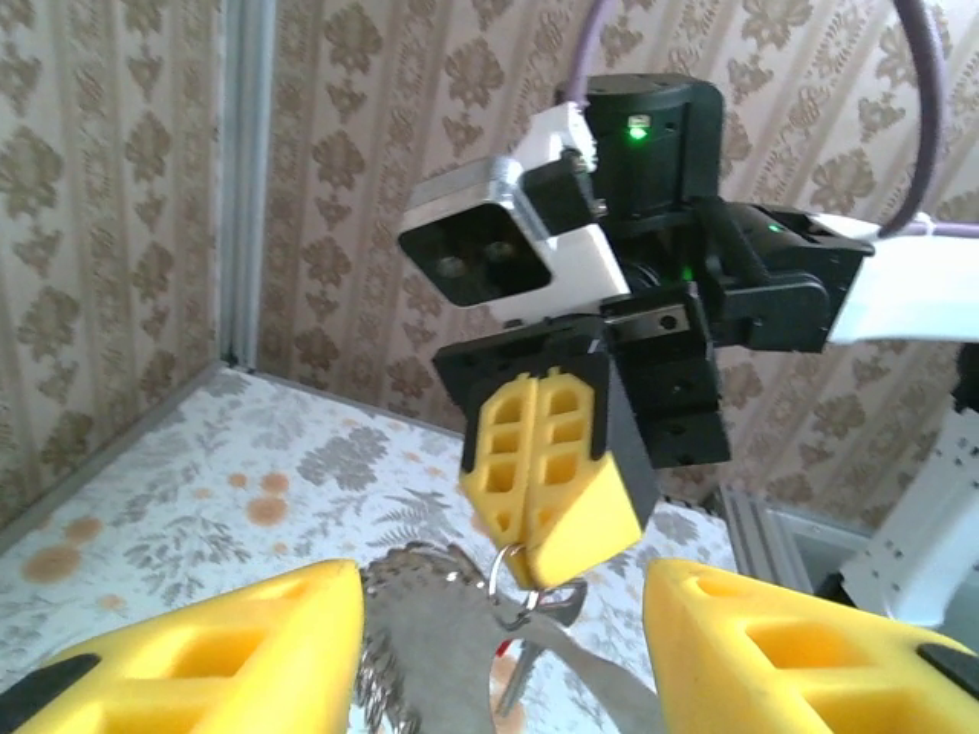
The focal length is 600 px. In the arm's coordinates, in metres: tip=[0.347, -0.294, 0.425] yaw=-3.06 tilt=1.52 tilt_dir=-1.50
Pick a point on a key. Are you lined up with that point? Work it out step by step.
Key: pixel (566, 610)
Where the gripper would land if lowered vertically: below the image
Error right in the image ≈ 0.036 m
Error up in the image ≈ 0.058 m
Image right, in the arm's axes = (cos(yaw), sin(yaw)) = (cos(-3.06), sin(-3.06)) = (-0.997, -0.082)
Image up, in the arm's axes = (-sin(yaw), cos(yaw)) = (0.082, -0.997)
Move = error right × image right + error up × image up = 0.036 × (-0.997, -0.082) + 0.058 × (0.082, -0.997) = (-0.031, -0.061) m
Goal = tip + move = (0.347, -0.294) + (-0.031, -0.061) = (0.316, -0.355) m
Distance to move = √((-0.031)² + (-0.061)²) = 0.068 m
Lined up (within 0.02 m)? 0.068 ≥ 0.02, so no
